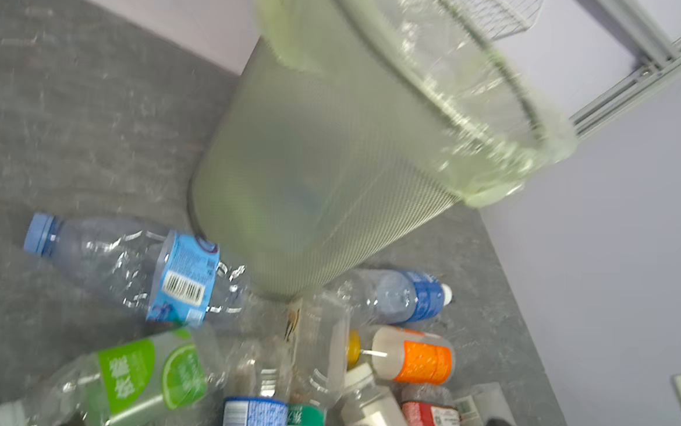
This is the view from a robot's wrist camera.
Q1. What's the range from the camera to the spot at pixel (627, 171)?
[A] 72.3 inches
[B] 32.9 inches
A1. [B] 32.9 inches

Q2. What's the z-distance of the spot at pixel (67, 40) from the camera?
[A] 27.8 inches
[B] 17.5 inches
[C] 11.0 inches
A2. [B] 17.5 inches

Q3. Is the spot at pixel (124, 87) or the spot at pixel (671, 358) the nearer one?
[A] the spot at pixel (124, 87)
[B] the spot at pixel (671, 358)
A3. [A] the spot at pixel (124, 87)

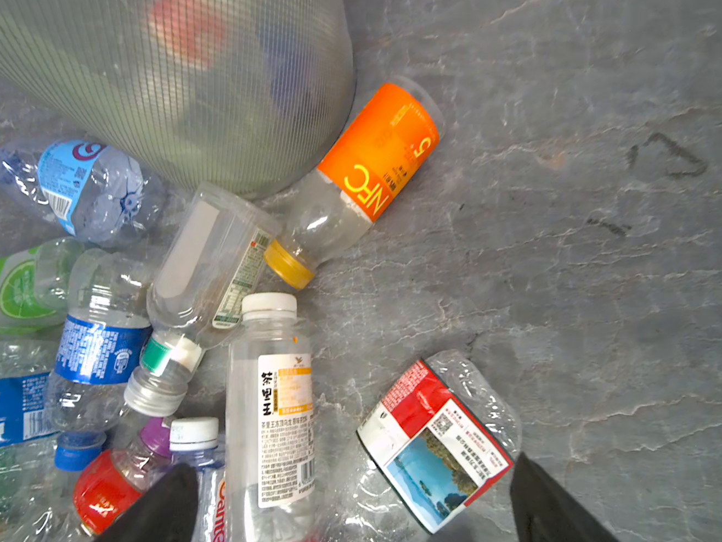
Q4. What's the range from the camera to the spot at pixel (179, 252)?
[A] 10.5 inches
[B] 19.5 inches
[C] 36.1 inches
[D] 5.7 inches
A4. [A] 10.5 inches

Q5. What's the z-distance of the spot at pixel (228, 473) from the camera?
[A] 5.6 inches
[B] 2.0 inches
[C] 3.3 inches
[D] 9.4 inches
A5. [D] 9.4 inches

